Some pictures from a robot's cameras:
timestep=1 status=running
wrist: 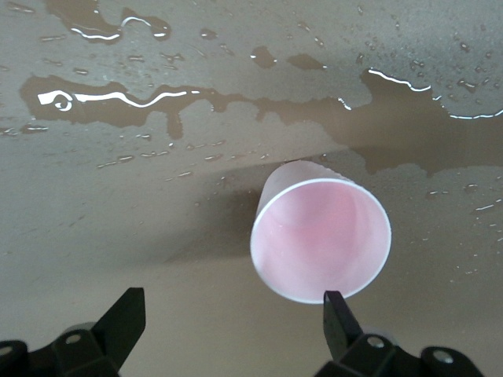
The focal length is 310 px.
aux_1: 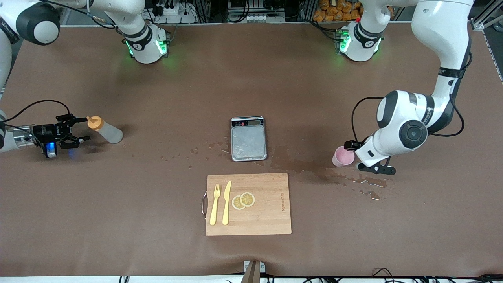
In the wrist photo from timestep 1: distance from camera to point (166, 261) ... 10 inches
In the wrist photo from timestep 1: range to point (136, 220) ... 10 inches
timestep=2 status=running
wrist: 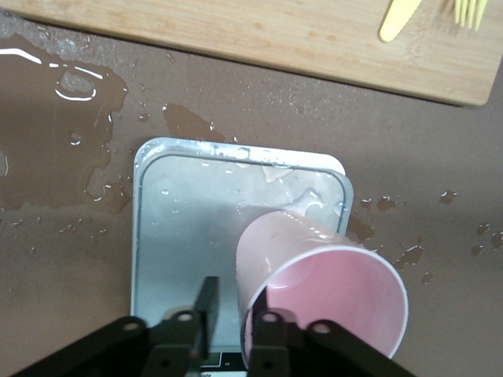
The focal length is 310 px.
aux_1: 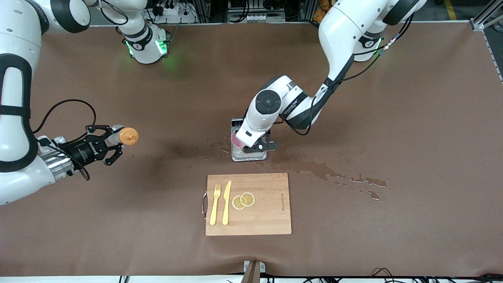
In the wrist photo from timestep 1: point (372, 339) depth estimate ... 4 inches
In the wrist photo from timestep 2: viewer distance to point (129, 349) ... 4 inches
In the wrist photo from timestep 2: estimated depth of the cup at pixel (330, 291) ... 8 inches
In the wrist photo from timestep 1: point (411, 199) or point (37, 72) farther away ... Point (411, 199)
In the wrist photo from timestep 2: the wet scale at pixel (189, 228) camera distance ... 8 inches
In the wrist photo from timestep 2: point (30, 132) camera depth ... 8 inches
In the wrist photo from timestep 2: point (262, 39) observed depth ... 8 inches
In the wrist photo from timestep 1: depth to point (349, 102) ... 9 inches
